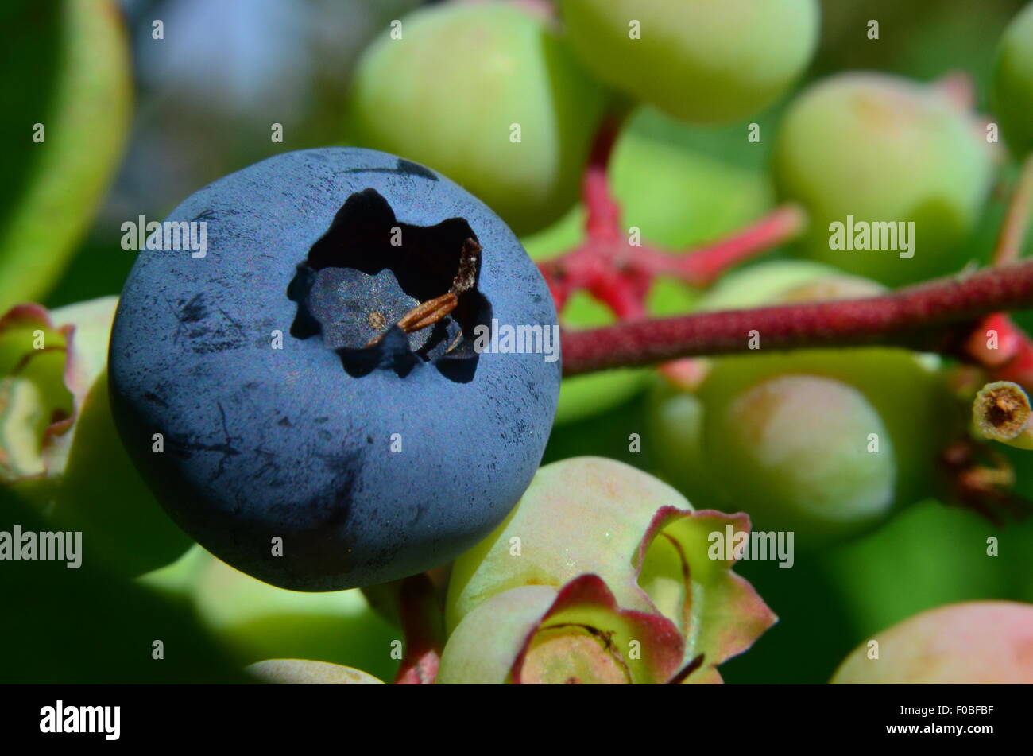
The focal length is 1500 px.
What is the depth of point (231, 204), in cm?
4.9
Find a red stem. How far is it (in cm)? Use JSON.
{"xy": [729, 248], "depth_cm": 7.6}
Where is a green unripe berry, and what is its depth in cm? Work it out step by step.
Pixel: (884, 176)
Opposite edges: (801, 95), (966, 256)
Size in pixels = sqrt((966 - 801)^2 + (256 - 95)^2) = 231 px
Actual size ≈ 1.2 cm
Distance from the camera = focal length * actual size / size in pixels = 1500 * 1.2 / 231 = 7.8 cm
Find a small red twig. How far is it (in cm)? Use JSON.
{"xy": [419, 630], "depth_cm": 5.4}
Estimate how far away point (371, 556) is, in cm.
4.8
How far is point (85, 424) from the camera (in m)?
0.055
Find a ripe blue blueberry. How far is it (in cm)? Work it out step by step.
Pixel: (333, 369)
Opposite edges: (153, 490), (522, 248)
Size in pixels = sqrt((522 - 153)^2 + (490 - 248)^2) = 441 px
Actual size ≈ 1.4 cm
Distance from the camera = focal length * actual size / size in pixels = 1500 * 1.4 / 441 = 4.8 cm
